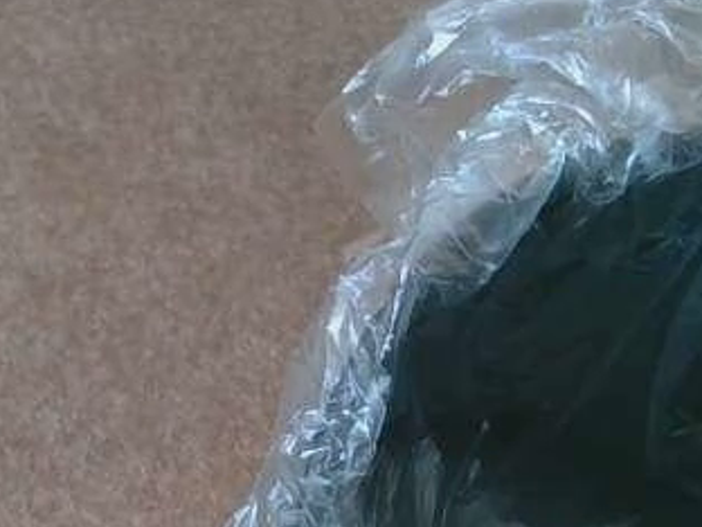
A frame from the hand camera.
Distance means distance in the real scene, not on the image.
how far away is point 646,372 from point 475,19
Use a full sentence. A string stretched from point 475,19 to point 646,372 would measure 106 millimeters.
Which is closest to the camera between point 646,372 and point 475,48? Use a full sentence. Between point 646,372 and point 475,48, the one that comes first in depth is point 475,48.
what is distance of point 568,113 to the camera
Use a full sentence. Point 568,113 appears at a camera distance of 191 millimeters.
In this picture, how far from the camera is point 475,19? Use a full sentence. Point 475,19 appears at a camera distance of 209 millimeters.
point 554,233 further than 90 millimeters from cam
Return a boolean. True
